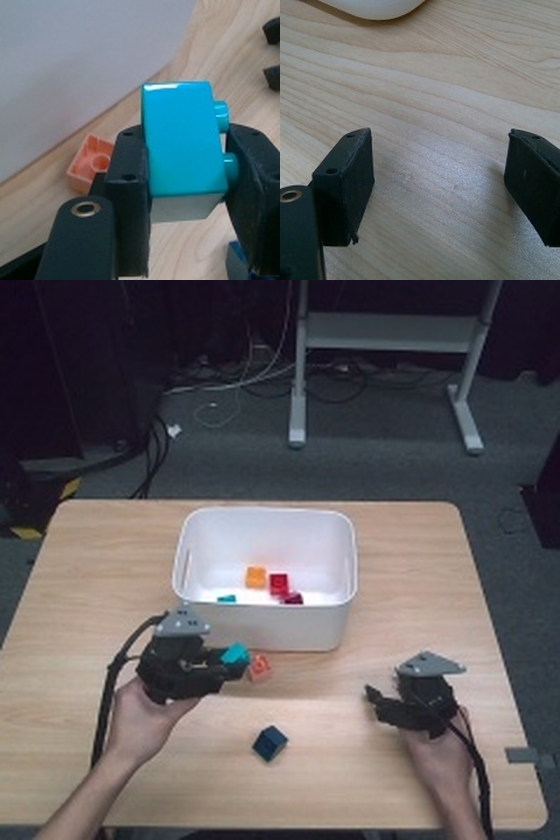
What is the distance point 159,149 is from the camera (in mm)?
96

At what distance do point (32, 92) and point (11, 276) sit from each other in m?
0.113

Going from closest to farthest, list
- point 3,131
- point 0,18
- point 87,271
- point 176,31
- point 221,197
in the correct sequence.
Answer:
point 87,271, point 221,197, point 0,18, point 3,131, point 176,31

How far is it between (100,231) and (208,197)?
0.127 ft

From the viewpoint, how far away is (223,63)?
308 mm

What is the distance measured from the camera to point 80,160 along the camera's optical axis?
0.219 m

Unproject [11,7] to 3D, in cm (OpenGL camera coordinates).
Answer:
(-4.3, 4.5, -11.7)

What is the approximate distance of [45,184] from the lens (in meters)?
0.228

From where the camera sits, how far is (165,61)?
0.269 m

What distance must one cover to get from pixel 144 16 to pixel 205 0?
185mm

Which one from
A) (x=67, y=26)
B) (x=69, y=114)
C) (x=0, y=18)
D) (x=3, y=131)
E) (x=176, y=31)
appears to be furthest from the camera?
(x=176, y=31)

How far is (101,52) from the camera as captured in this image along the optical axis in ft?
0.604

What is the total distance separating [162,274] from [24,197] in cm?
9.7

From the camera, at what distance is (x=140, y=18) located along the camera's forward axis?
189 millimetres

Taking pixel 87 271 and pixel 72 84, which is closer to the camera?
pixel 87 271

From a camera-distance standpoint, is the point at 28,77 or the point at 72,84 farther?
the point at 72,84

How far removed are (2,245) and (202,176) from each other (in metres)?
0.157

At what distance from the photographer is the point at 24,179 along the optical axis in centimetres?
22.7

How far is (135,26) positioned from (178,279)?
15.0 cm

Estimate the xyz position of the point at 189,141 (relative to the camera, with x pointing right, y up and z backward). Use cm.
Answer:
(1.4, 0.0, -9.6)

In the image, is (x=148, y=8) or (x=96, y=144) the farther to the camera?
(x=96, y=144)

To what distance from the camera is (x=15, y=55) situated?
137mm

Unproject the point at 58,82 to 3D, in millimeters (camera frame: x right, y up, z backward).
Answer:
(-41, 29, -175)
